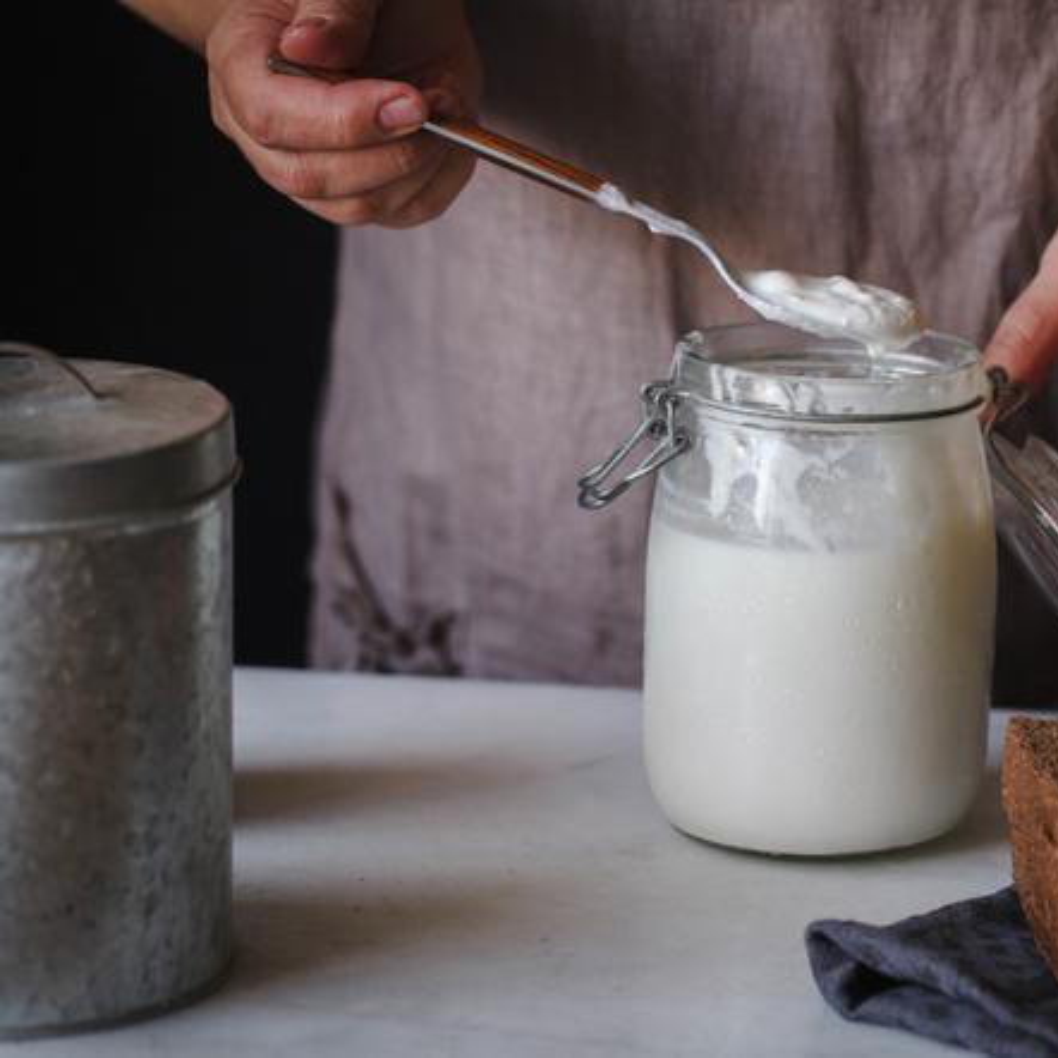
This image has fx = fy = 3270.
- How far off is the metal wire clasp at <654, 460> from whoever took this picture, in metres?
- It's roughly 0.953 m from the lens.
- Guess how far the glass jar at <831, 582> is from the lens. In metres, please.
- I'd say 0.936 m.
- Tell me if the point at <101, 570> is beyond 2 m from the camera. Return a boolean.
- False
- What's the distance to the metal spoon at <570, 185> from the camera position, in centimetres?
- Roughly 97.2 cm from the viewpoint.
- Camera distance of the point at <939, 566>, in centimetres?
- It's roughly 95.0 cm from the lens.
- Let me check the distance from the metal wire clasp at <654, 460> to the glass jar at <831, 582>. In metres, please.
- Best guess: 0.065 m.
